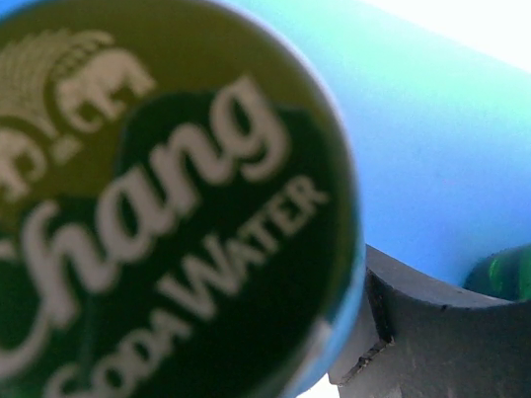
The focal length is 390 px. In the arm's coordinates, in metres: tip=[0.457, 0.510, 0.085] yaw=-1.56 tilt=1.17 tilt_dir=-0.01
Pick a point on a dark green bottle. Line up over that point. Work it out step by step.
Dark green bottle: at (508, 275)
Going straight down, the gripper lands at: (219, 217)
Offset right in the image ≈ 0.128 m
Offset up in the image ≈ -0.020 m
Image right, in the arm's axes = (cos(yaw), sin(yaw)) = (cos(-1.56), sin(-1.56)) = (0.011, -1.000)
Image up, in the arm's axes = (-sin(yaw), cos(yaw)) = (1.000, 0.011)
Move = offset right × image right + offset up × image up = 0.128 × (0.011, -1.000) + (-0.020) × (1.000, 0.011) = (-0.019, -0.128) m
New position = tip + move = (0.457, 0.510) + (-0.019, -0.128) = (0.438, 0.382) m
Distance to move = √((-0.019)² + (-0.128)²) = 0.129 m
Already lined up (within 0.02 m)? 0.129 ≥ 0.02, so no
